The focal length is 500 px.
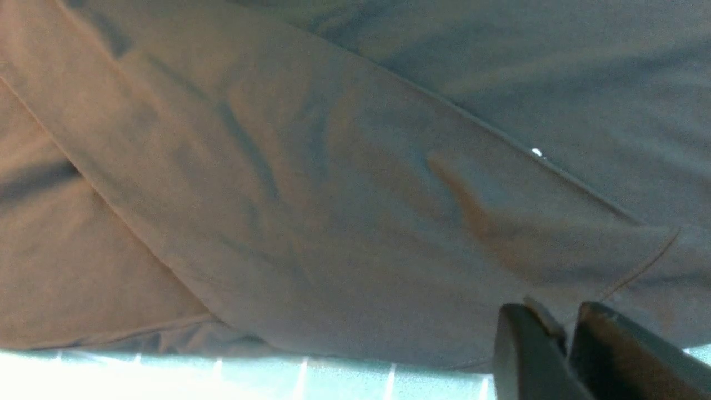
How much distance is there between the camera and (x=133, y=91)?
34.8 cm

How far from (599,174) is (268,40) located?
0.758ft

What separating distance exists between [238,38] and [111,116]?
0.10 meters

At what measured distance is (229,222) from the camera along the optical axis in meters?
0.32

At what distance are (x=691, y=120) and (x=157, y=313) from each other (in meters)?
0.34

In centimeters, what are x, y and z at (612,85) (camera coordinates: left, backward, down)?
(-15.1, -31.0, -7.6)

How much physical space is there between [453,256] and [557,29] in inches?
6.43

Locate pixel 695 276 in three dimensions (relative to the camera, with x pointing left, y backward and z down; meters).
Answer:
(-0.180, -0.276, 0.037)

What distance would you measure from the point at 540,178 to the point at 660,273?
82 millimetres

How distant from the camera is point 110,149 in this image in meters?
0.34

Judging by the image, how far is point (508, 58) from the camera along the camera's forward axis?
324 mm

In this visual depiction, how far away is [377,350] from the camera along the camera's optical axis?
0.28m

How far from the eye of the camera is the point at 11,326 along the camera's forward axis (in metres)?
0.32

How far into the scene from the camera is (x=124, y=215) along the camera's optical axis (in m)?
0.33

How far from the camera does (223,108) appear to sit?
1.113 feet

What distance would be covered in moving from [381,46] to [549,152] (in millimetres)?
129

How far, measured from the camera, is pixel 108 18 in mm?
363

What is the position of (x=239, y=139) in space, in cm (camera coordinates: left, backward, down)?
(8.3, -33.2, -4.6)
